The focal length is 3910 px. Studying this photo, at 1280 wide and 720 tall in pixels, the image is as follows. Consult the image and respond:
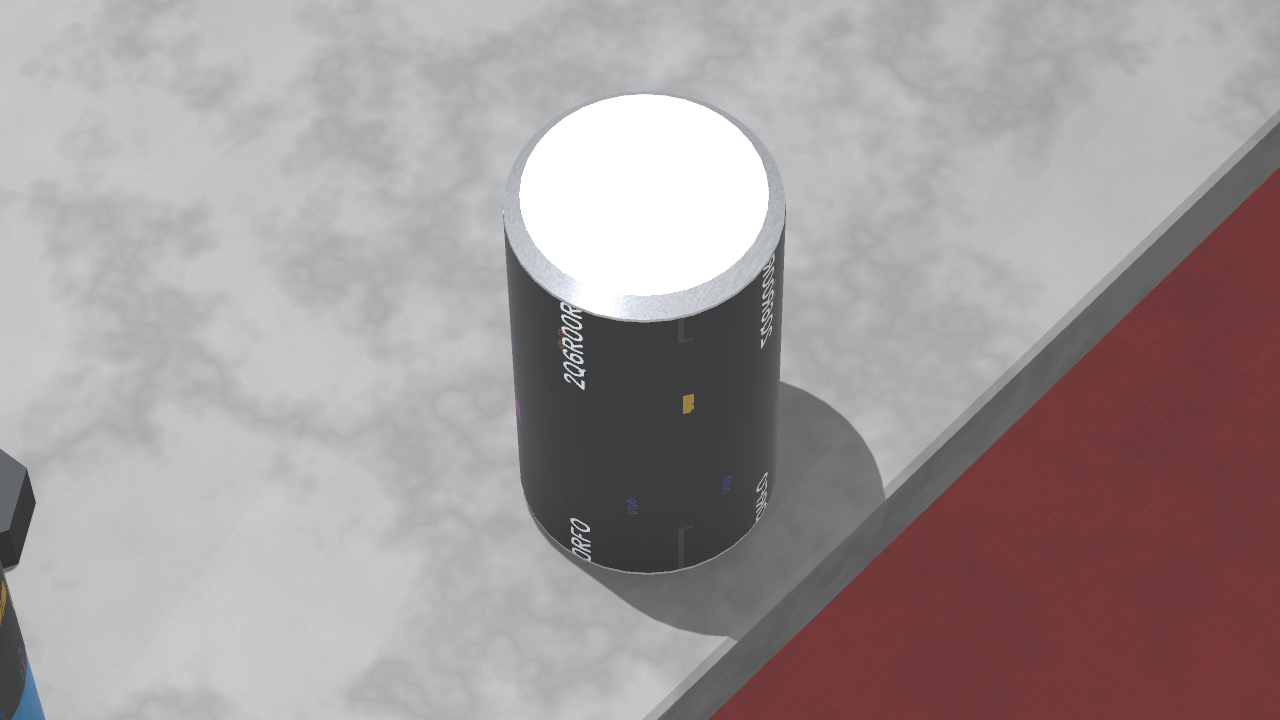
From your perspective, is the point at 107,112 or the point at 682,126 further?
the point at 107,112

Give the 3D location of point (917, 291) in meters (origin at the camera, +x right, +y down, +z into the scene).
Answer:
(0.074, -0.018, 1.040)

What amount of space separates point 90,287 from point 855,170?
20.9 cm

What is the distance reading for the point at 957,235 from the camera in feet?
3.444

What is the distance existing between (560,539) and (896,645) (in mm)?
982

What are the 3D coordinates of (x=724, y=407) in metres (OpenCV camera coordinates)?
(0.020, 0.011, 0.933)

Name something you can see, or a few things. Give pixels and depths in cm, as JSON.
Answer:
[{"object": "can", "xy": [646, 328], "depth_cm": 89.5}]

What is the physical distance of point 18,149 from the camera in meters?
1.069

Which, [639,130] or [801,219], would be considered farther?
[801,219]

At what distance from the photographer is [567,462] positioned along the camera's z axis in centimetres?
95.5

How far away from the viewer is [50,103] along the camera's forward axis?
42.42 inches

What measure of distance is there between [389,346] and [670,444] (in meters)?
0.122

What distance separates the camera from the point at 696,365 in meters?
0.912

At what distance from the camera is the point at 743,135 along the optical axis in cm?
91.6

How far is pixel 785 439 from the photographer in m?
1.014

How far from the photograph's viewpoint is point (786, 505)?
100.3cm

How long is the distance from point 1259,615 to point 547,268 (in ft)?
3.696
